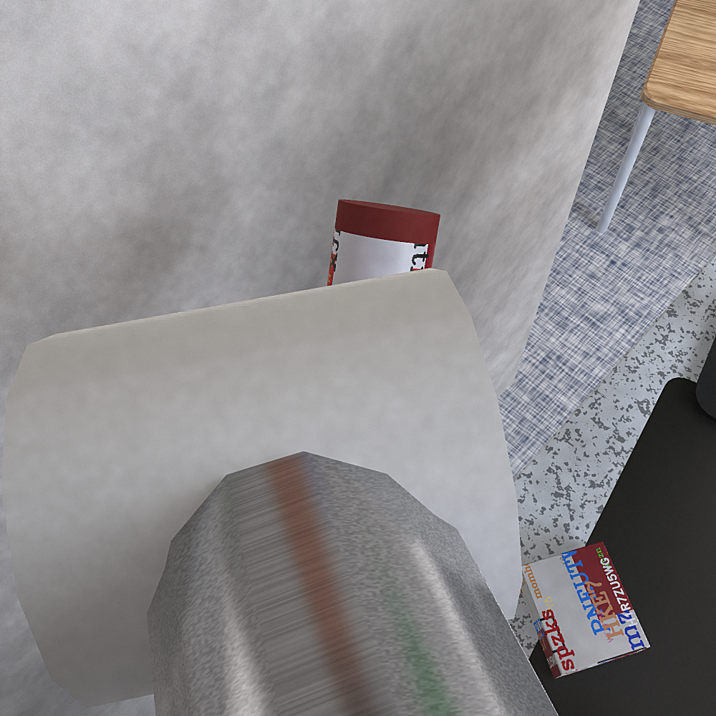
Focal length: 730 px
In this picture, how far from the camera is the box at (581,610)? The estimated depth of the box at (581,610) from the camera is 23 inches.
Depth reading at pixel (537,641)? From the viewpoint of this photo, pixel (537,641) is 23 inches away.
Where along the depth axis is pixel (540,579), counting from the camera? The camera sees pixel (540,579) at a depth of 23 inches.
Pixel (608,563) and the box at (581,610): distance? The vector from pixel (608,563) to the box at (581,610) has a length of 2 inches.
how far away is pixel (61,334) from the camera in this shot In this image, the depth of pixel (61,334) is roughly 9 inches.
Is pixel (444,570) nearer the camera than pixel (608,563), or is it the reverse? Checking pixel (444,570) against pixel (608,563), the one with less depth is pixel (444,570).
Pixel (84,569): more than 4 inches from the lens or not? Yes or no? yes
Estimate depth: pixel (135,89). The distance between the lens and pixel (135,89) is 16 inches.
